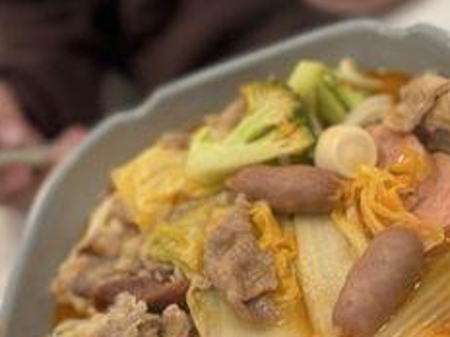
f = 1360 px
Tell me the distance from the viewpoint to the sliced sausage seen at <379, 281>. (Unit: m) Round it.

About 0.50 m from the camera.

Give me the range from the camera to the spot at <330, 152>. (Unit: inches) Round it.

The camera is 22 in from the spot at <330, 152>.

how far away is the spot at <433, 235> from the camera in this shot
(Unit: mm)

Depth: 526 mm.

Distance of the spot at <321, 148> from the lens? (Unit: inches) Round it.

The spot at <321, 148> sits about 22 in away.

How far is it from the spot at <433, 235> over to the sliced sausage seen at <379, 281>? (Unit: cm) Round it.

Just about 4 cm.

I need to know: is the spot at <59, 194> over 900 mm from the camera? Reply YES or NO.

NO

